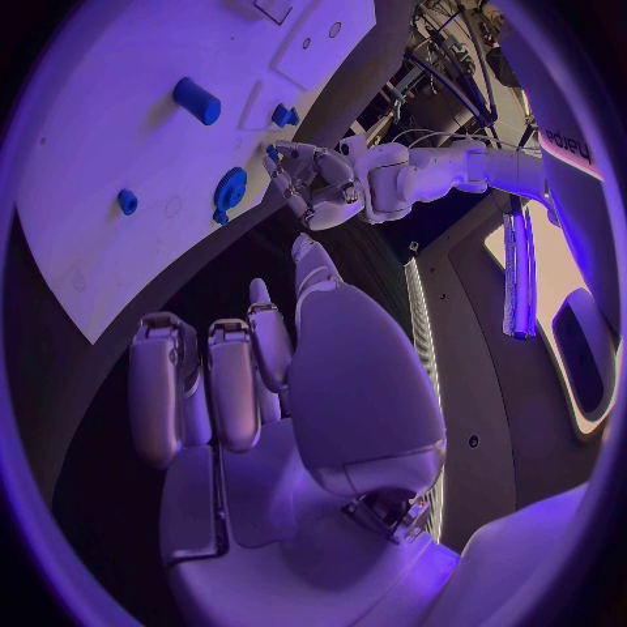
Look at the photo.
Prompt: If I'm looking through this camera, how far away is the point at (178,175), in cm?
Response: 12.8cm

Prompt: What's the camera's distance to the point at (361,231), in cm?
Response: 190.9cm

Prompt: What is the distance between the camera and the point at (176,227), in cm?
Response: 18.0cm

